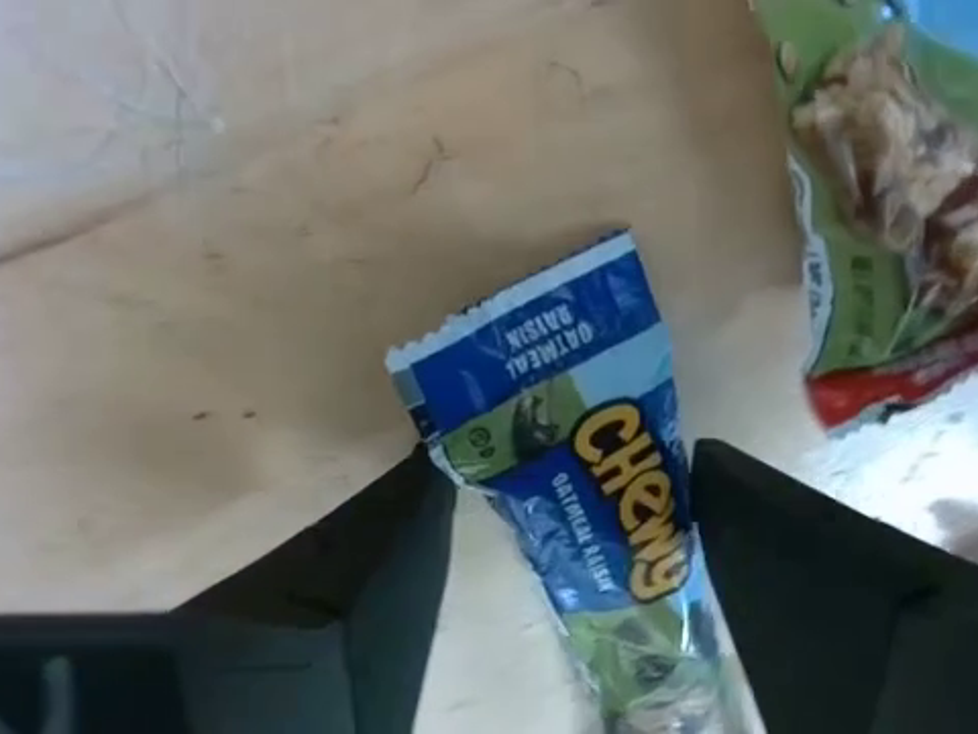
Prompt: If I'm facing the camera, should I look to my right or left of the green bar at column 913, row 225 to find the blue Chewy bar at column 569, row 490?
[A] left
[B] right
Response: [B]

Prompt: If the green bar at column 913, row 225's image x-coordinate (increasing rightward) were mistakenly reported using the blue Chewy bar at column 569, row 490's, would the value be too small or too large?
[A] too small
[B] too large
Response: [A]

